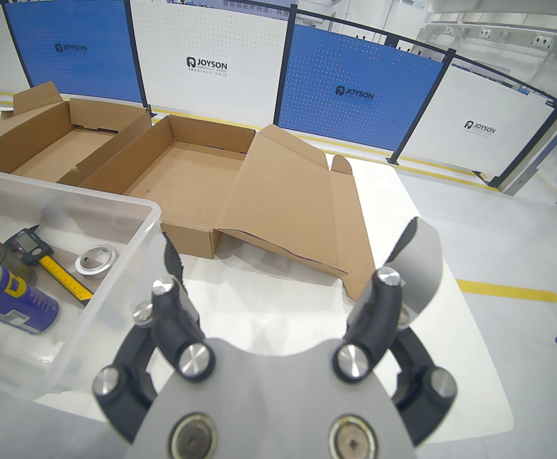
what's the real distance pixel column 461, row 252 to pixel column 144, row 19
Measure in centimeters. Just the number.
337
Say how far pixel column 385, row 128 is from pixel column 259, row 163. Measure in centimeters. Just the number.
241
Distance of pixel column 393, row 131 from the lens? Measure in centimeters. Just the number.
228
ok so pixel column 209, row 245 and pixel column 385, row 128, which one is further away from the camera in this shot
pixel column 385, row 128
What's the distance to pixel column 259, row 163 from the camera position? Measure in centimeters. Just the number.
40
